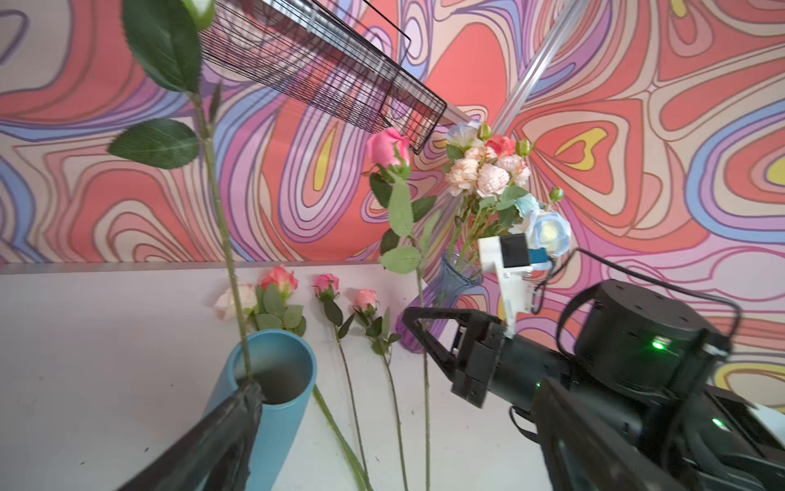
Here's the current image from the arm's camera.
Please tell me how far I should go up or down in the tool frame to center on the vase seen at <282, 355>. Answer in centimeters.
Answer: For the arm to point straight at the vase seen at <282, 355>, its up/down shift in gripper coordinates is 11.9 centimeters down.
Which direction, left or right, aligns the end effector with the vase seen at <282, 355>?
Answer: Left, judging by the image.
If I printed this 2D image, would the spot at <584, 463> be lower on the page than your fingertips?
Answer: Yes.
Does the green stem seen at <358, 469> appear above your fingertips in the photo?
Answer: No.
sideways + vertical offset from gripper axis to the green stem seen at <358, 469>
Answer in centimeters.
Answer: The gripper should go 5.1 centimeters to the left and 36.6 centimeters down.
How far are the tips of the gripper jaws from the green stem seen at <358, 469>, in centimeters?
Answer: I'd put it at 40.2 centimeters.
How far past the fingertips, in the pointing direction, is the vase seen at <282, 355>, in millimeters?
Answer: 127 millimeters more.
